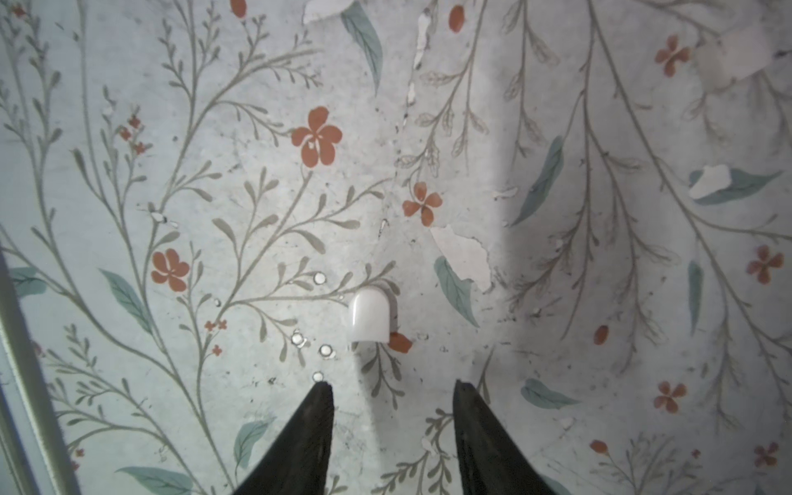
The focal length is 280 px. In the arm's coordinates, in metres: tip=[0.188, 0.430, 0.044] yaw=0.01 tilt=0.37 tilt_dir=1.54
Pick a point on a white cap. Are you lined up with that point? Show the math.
White cap: at (371, 317)
Where the gripper would land: (393, 365)
Gap right in the image ≈ -0.009 m
Gap up in the image ≈ 0.021 m
Image right, in the arm's axes = (cos(yaw), sin(yaw)) = (cos(0.01), sin(0.01)) = (1.000, 0.010)
Image up, in the arm's axes = (-sin(yaw), cos(yaw)) = (-0.010, 1.000)
Move = gap right * image right + gap up * image up = -0.009 * (1.000, 0.010) + 0.021 * (-0.010, 1.000) = (-0.009, 0.021) m
Goal = tip + move = (0.188, 0.430) + (-0.009, 0.021) = (0.179, 0.451) m
Distance to move = sqrt((-0.009)^2 + 0.021^2) = 0.023 m
Lined up (within 0.02 m)? 0.023 >= 0.02, so no
